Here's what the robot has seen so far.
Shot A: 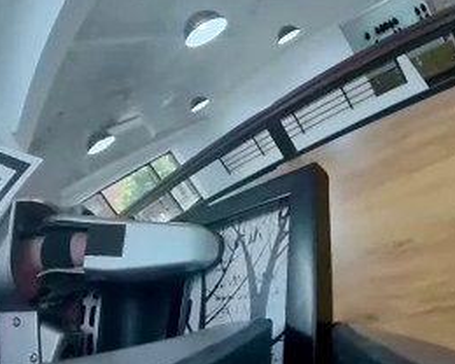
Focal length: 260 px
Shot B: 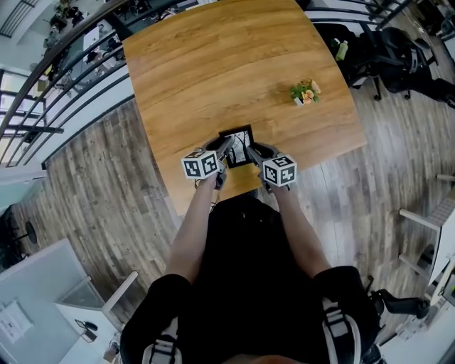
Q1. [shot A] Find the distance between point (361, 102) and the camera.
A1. 5.12 m

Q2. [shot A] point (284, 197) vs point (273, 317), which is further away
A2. point (284, 197)

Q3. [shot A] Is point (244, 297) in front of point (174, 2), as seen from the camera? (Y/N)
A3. Y

